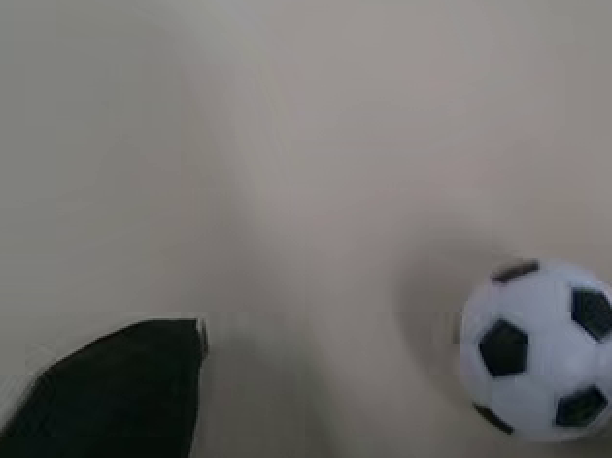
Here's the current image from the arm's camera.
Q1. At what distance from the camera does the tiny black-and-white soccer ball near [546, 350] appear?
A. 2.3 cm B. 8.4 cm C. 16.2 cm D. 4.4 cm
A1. B

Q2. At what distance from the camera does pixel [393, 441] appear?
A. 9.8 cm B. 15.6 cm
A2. A

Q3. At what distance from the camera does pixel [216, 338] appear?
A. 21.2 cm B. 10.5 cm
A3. B

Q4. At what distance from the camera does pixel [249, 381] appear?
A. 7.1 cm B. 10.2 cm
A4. B

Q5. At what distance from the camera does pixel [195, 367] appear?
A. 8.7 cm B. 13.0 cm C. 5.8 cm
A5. A

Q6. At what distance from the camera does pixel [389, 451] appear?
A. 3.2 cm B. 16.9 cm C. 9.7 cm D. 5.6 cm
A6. C

